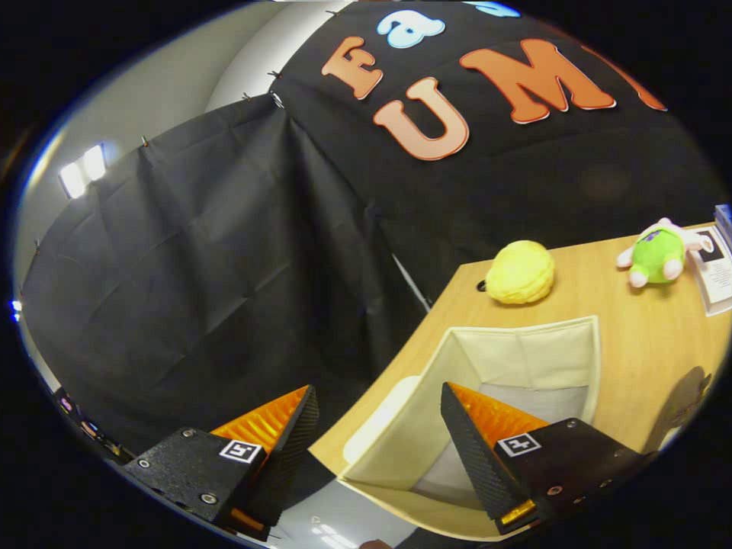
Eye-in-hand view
Question: So is the spot at 332,310 further from the camera than 190cm, would you say?
Answer: nope

Question: What's the camera's distance to the spot at 165,266 (centimeters)? No need to be exact.
Answer: approx. 67cm

Question: How much distance separates the camera from the spot at 374,129 (centimeters)? No need to be exact.
Answer: approx. 80cm

Question: please estimate depth for the spot at 585,275
Give it in centimeters. No need to be exact.
Answer: approx. 40cm

